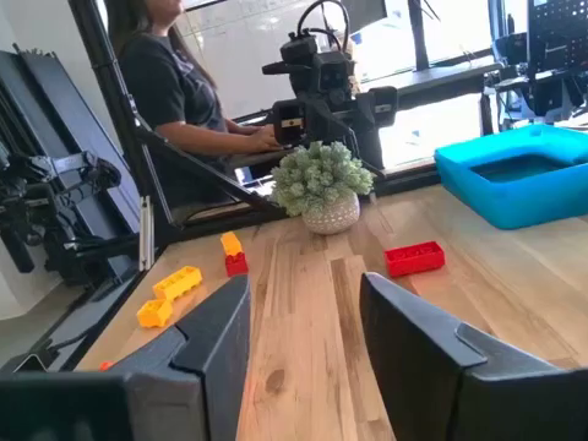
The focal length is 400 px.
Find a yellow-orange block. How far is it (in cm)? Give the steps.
Position in the image: (154, 314)
Opposite edges: (137, 313), (170, 313)
Size in pixels = 170 - 137 = 33 px
Physical size ≈ 4.1 cm
Depth = focal length · physical size / size in pixels = 400 · 4.1 / 33 = 49.7 cm
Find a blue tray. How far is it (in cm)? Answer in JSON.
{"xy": [562, 183], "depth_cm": 47.4}
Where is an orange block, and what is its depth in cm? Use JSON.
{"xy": [233, 249], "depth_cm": 62.2}
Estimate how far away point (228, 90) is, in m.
3.151
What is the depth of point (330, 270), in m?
0.528
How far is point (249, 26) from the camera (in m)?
2.988
